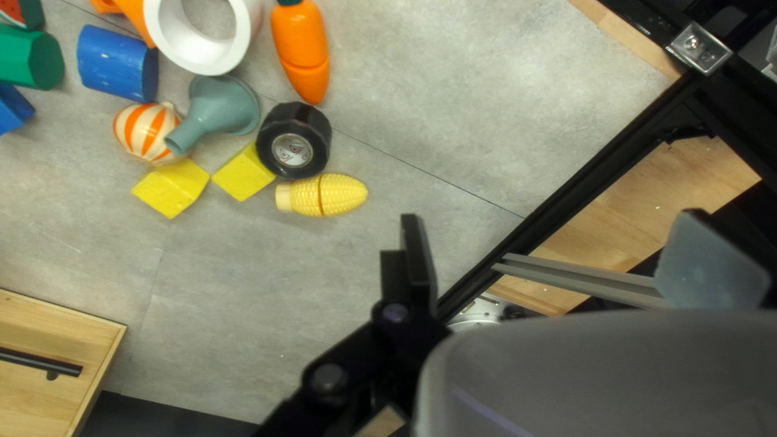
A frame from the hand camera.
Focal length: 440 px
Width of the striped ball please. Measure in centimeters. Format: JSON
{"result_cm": 3.7}
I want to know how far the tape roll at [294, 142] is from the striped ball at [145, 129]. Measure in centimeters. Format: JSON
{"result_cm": 10.5}
